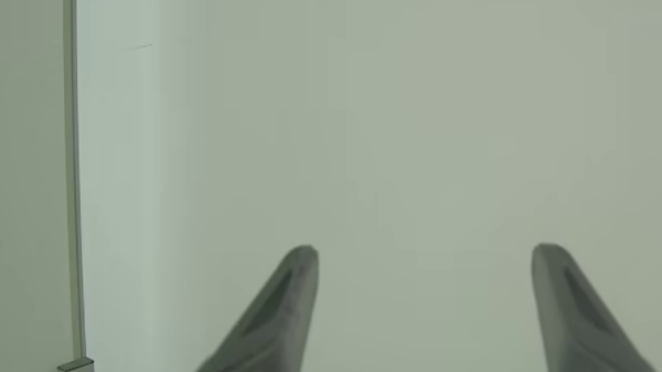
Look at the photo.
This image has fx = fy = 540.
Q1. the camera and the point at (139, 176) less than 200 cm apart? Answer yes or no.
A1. yes

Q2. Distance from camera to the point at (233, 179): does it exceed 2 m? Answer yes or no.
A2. no

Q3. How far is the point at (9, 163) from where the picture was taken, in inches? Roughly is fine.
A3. The depth is 29 in.

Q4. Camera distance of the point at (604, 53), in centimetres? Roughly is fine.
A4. The depth is 55 cm.

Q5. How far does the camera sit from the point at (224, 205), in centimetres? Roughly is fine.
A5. About 83 cm.

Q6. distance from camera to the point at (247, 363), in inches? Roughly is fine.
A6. Its depth is about 3 in.

